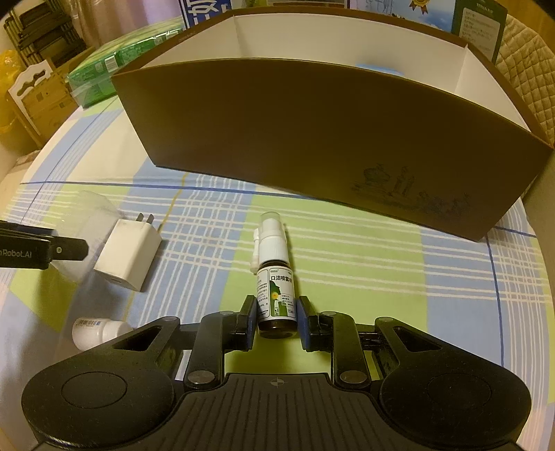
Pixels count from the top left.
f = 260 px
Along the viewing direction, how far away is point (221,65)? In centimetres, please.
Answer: Approximately 13.1 centimetres
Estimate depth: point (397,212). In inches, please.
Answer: Approximately 7.6 inches
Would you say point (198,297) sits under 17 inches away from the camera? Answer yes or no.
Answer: Yes
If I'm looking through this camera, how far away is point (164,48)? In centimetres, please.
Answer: Approximately 19.8 centimetres
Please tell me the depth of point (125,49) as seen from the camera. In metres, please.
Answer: Approximately 0.321 metres
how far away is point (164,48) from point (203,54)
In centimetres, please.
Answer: Approximately 7.4 centimetres
